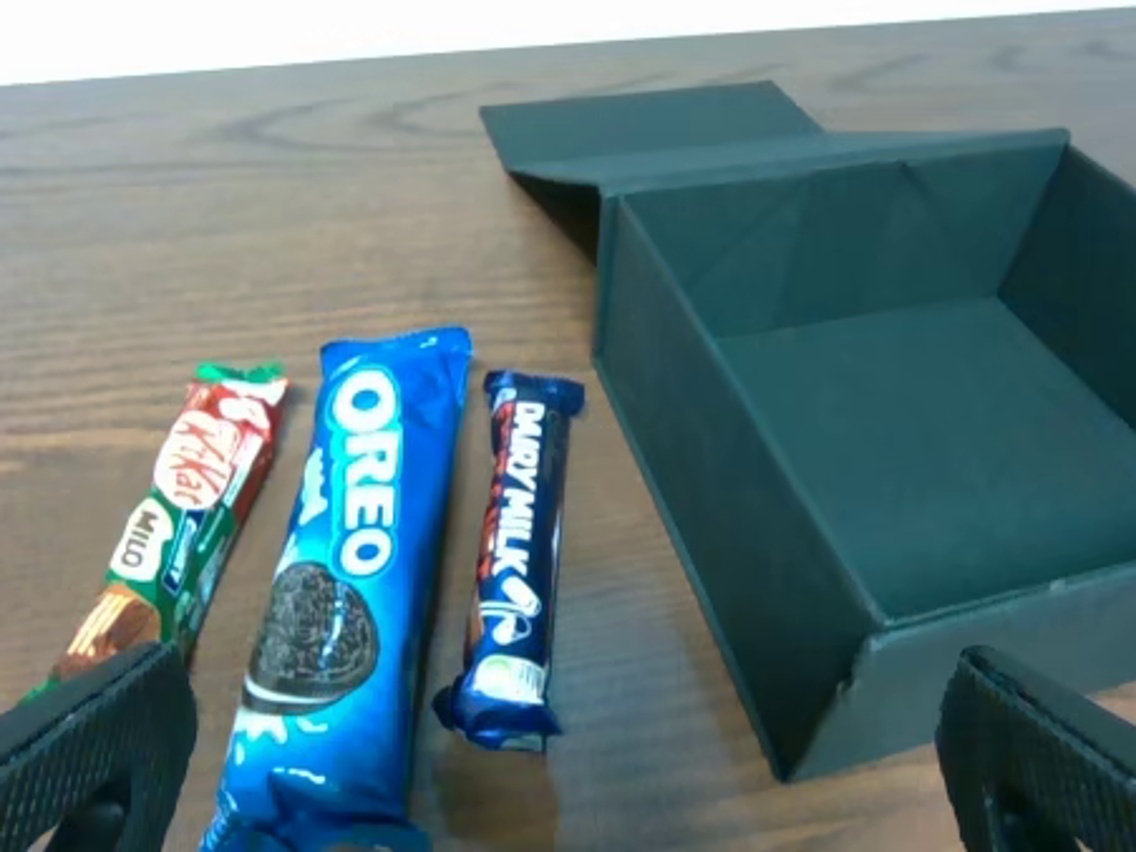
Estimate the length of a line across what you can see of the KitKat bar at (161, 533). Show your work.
True size: about 3.2 cm
Edges: (128, 516), (222, 565)
Size in the image = sqrt((222 - 128)^2 + (565 - 516)^2) = 106 px
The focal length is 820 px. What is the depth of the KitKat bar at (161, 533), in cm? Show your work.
Depth = focal length * true size / size in the image = 820 * 3.2 / 106 = 24.8 cm
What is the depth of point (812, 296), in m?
0.346
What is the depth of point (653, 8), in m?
0.596
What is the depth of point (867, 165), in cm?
30.9
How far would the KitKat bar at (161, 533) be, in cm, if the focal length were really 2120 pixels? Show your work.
Depth = focal length * true size / size in the image = 2120 * 3.2 / 106 = 64.0 cm
